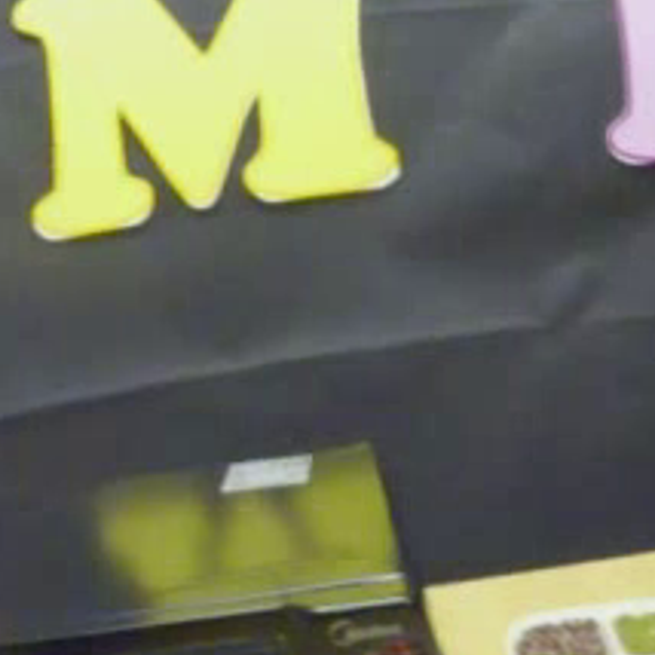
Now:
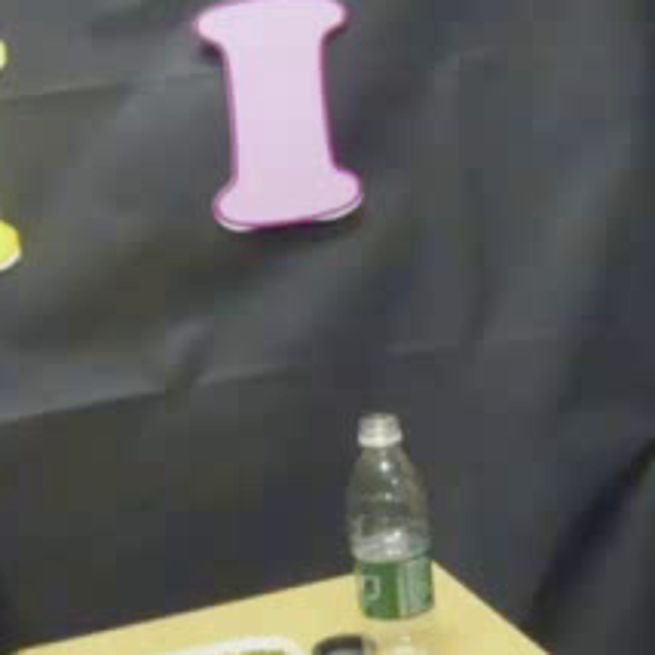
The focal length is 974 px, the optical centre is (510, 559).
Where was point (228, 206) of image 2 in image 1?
[621, 138]
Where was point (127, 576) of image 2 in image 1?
[498, 521]
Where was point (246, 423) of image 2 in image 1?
[634, 367]
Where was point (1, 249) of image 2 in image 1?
[379, 167]
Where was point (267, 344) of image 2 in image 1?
out of view
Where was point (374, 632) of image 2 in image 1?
out of view
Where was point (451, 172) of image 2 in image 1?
out of view
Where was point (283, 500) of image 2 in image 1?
out of view
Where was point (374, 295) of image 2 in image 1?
out of view
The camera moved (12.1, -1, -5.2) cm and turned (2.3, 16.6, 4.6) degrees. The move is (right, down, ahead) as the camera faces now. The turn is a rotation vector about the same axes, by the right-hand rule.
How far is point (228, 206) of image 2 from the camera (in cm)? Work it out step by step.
Same point in image 1: (621, 138)
Lens distortion: too large to triangulate
Depth by eye ≈ 93.5 cm
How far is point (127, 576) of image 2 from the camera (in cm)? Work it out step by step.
Same point in image 1: (498, 521)
Lens distortion: too large to triangulate
Depth by eye ≈ 97.7 cm
